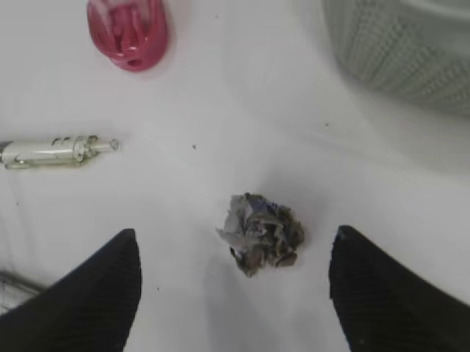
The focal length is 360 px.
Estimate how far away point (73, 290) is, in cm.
8.1
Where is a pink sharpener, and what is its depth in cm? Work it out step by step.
Location: (128, 28)
Edges: (91, 35), (167, 35)
Apparent size = 167 - 91 = 76 px
Real size ≈ 3.7 cm
Depth = focal length × real size / apparent size = 360 × 3.7 / 76 = 17.5 cm
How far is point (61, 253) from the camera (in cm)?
18.6
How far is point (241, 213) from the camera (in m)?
0.152
